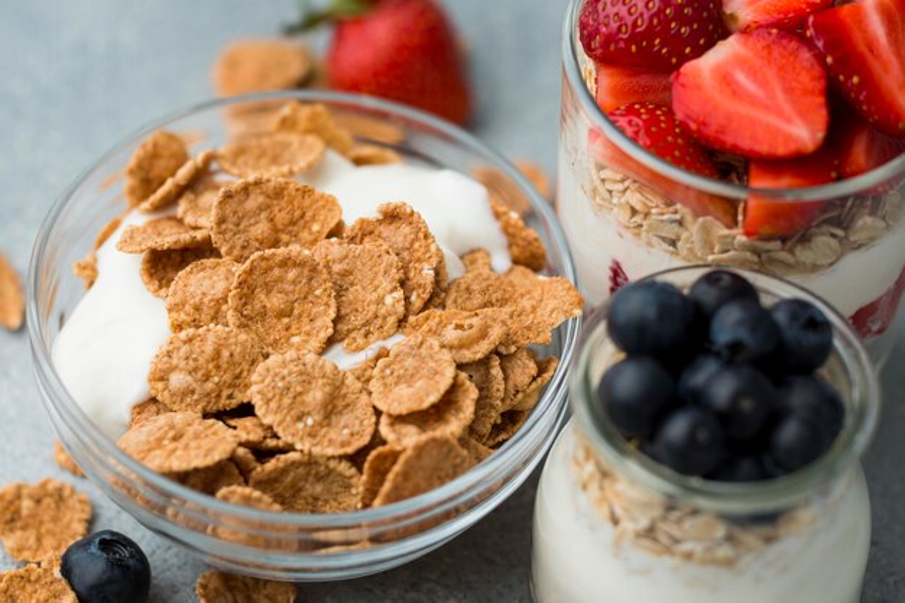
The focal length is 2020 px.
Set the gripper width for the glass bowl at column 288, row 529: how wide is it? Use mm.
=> 111 mm
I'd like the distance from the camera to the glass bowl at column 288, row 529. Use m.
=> 0.406 m
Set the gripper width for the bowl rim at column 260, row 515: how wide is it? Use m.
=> 0.113 m
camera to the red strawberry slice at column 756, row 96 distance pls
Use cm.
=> 41.1 cm
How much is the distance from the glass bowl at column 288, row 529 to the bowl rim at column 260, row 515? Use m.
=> 0.007 m
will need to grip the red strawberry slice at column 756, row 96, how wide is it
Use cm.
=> 3.1 cm
